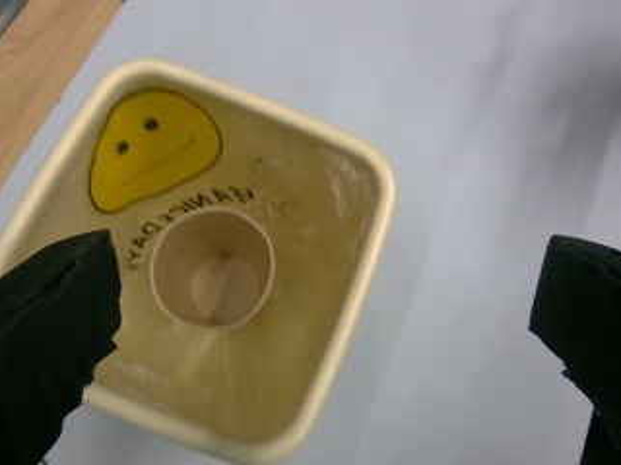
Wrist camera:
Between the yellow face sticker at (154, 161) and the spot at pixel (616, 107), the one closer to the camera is the yellow face sticker at (154, 161).
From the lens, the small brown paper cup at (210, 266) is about 32.0 cm away.
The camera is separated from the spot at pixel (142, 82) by 20.9 cm.
